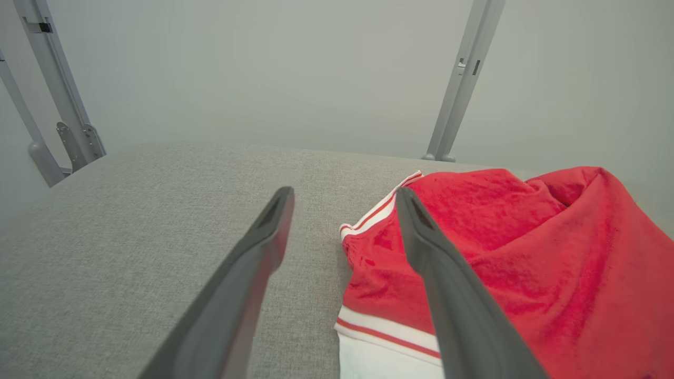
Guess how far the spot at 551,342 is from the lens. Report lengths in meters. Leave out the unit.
0.176
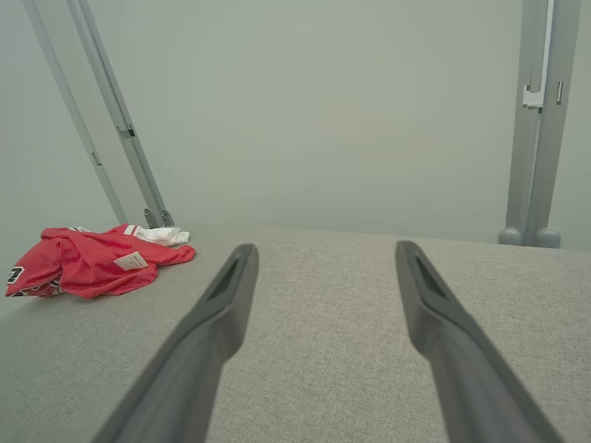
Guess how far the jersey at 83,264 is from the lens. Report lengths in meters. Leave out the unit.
0.438
